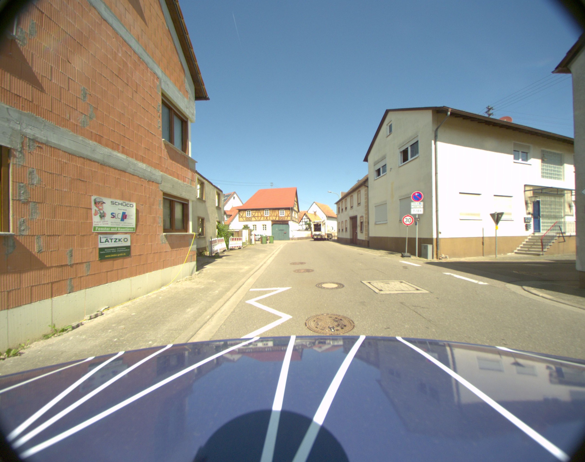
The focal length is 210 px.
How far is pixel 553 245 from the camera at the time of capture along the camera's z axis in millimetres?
12606

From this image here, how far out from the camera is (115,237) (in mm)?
4466

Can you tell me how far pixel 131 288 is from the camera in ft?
15.9

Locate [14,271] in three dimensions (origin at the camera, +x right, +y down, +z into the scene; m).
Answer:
(-3.94, 0.54, 2.89)

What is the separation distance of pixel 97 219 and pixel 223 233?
14083mm

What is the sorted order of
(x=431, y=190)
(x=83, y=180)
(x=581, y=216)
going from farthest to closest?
(x=431, y=190) > (x=581, y=216) > (x=83, y=180)

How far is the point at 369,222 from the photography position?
18411mm

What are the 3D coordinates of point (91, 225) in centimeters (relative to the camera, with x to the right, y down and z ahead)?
(-386, -15, 392)

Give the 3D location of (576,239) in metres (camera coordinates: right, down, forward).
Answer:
(7.28, 0.15, 5.27)

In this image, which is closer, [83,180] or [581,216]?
[83,180]

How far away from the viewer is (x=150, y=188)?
5.49 metres

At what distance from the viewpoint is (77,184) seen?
371cm

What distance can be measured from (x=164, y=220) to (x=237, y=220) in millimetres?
44219

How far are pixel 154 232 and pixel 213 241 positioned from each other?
325 inches

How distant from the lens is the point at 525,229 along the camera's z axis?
13.5 meters

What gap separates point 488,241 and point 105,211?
17.5 metres

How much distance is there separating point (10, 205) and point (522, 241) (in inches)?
852

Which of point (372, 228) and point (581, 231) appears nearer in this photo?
point (581, 231)

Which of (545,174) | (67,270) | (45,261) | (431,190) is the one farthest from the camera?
(545,174)

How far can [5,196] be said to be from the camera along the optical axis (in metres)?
2.81

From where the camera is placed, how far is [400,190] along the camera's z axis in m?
13.8

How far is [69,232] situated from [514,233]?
20417mm
